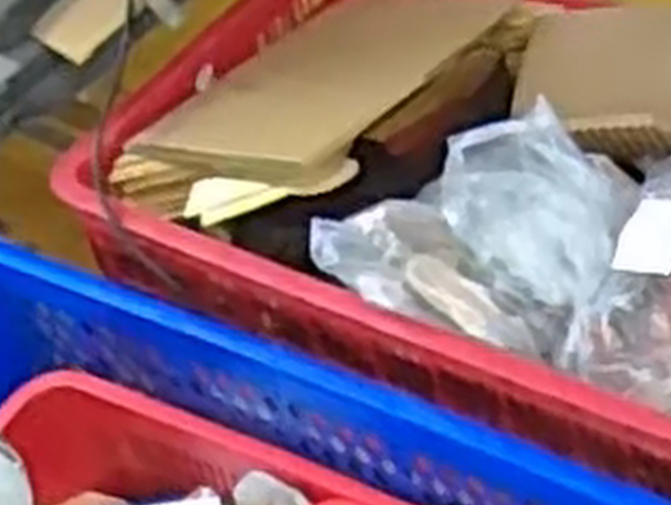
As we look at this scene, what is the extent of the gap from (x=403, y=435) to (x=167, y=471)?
1.179 ft

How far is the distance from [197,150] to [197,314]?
137 mm

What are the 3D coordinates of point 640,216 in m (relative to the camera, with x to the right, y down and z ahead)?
(0.215, -0.026, 1.060)

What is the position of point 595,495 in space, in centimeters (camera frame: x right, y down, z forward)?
(17.7, 16.6, 101.8)

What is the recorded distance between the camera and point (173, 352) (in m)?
1.184

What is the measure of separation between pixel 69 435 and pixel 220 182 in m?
0.257

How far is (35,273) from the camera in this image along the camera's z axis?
123.1cm

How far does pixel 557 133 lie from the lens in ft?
3.553

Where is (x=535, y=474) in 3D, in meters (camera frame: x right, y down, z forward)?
(0.139, 0.154, 1.038)

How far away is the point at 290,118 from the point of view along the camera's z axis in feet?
4.044

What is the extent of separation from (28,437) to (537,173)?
0.473m

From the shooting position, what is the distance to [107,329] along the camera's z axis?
3.973ft

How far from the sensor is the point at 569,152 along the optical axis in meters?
1.090

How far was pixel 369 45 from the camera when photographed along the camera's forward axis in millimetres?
1295

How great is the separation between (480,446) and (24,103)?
1.535 ft

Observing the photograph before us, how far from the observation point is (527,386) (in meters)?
1.046

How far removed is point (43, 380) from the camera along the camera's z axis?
1246 mm
